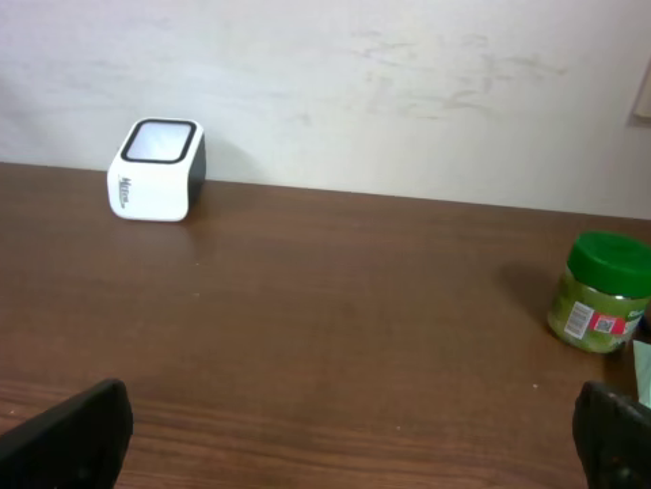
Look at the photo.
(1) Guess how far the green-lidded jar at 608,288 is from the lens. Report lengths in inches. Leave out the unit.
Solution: 13.0
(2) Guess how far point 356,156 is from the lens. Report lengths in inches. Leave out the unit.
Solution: 23.9
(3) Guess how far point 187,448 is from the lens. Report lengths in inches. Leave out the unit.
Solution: 10.7
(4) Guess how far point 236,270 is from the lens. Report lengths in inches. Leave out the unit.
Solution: 17.4
